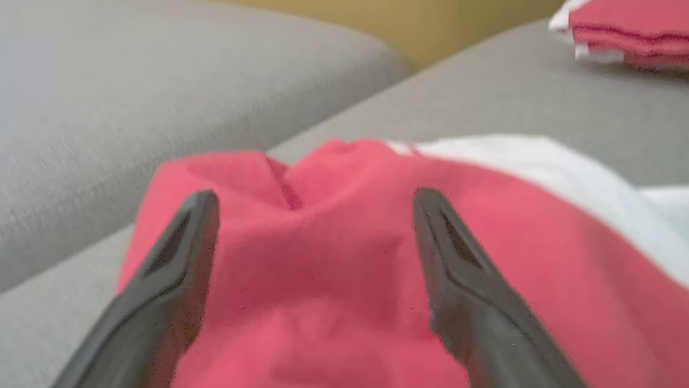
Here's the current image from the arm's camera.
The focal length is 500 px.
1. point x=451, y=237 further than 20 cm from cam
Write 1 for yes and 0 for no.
0
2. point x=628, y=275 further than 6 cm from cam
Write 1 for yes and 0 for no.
1
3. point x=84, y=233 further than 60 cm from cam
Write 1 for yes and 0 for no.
0
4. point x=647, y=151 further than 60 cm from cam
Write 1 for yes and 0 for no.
0
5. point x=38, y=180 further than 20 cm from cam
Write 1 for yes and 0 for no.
1
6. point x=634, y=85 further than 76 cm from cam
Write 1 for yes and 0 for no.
0
